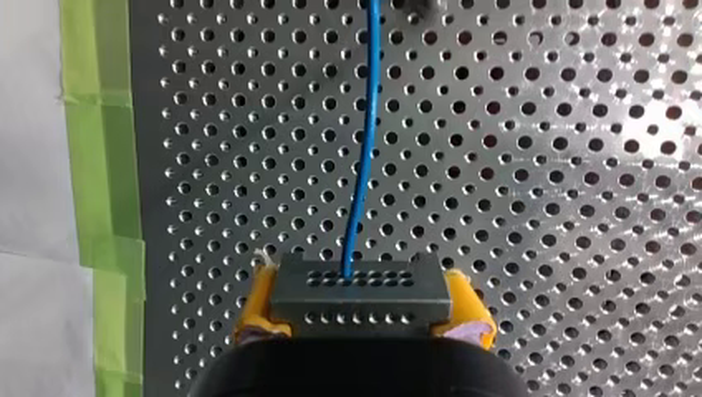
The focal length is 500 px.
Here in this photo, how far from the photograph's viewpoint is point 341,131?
0.317 m

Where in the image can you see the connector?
(360, 293)

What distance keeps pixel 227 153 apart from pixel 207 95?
0.039 metres

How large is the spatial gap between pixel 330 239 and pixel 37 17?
0.811 feet

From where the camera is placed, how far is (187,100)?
330 millimetres

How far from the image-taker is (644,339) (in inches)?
12.40

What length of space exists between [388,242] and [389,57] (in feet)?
0.383

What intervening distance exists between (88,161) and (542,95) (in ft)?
0.994

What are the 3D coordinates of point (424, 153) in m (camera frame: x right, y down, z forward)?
(0.045, -0.037, 0.312)

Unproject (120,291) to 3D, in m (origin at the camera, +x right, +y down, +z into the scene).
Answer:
(-0.171, 0.058, 0.367)

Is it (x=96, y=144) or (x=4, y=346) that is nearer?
(x=96, y=144)

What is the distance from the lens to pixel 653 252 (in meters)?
0.304

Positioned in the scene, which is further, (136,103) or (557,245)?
(136,103)

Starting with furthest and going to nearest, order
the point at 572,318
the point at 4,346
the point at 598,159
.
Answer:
the point at 4,346 → the point at 572,318 → the point at 598,159

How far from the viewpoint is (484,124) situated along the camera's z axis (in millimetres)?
303

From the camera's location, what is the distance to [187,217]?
351mm

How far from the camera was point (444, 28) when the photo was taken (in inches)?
11.66

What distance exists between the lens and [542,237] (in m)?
0.312
